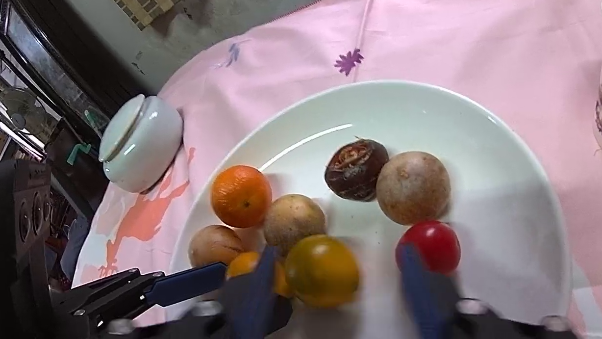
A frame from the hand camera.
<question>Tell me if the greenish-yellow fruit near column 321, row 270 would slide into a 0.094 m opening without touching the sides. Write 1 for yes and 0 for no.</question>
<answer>1</answer>
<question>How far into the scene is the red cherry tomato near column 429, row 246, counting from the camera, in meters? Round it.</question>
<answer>0.13 m</answer>
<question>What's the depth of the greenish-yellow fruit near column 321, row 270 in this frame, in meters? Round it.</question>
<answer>0.14 m</answer>
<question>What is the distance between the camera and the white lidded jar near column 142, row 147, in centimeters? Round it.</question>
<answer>32 cm</answer>
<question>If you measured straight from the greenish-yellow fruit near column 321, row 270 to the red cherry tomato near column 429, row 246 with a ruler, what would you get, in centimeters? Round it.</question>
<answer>5 cm</answer>
